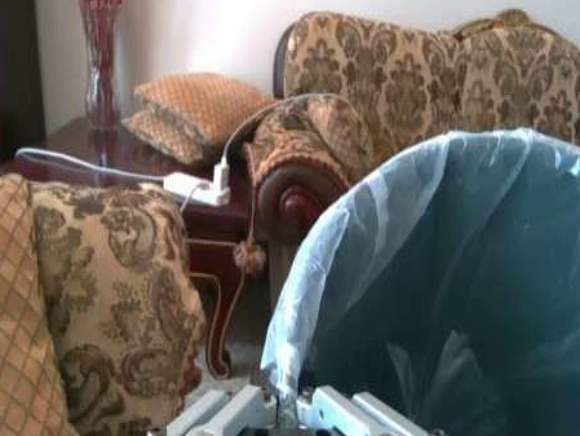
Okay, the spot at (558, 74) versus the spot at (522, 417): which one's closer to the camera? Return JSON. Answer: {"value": "spot at (522, 417)"}
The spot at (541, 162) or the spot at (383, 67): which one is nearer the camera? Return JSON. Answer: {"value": "spot at (541, 162)"}
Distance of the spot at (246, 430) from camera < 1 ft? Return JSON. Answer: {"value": true}
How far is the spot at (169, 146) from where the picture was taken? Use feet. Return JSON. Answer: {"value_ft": 5.1}
